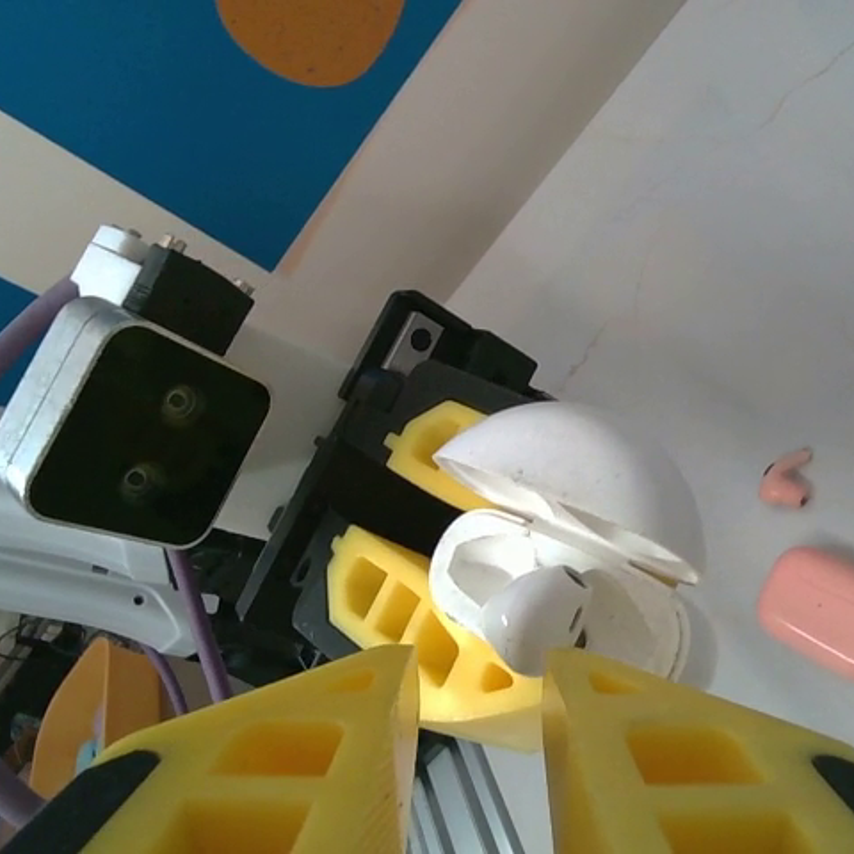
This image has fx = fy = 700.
Which side edge of the image, left or right, would the shut salmon-pink case located at (835, 611) reach first if pushed sideways along the shortest route out? Answer: right
Would shoving the tiny pink earbud located at (781, 477) rightward bring it closer to the middle of the picture? Answer: no
